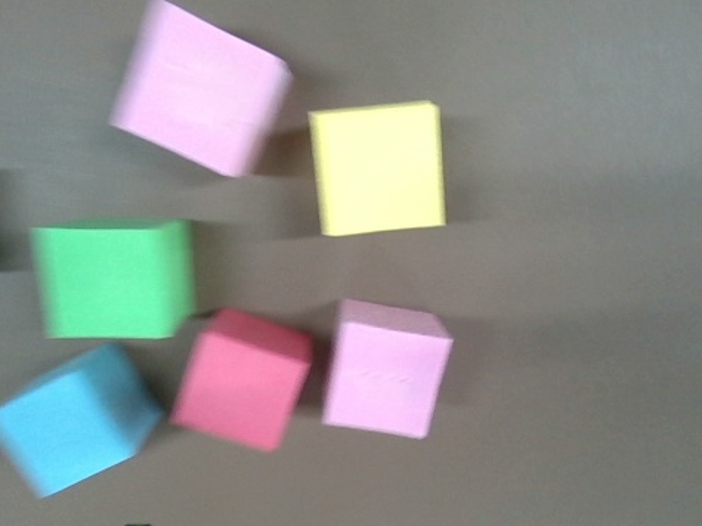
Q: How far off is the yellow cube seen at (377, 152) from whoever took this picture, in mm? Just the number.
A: 289
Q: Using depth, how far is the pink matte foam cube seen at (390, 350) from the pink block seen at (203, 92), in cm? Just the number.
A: 16.5
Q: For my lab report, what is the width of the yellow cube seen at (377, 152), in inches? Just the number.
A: 2.5
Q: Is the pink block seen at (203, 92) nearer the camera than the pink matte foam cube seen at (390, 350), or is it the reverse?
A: pink block
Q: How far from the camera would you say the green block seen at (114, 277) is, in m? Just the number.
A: 0.304
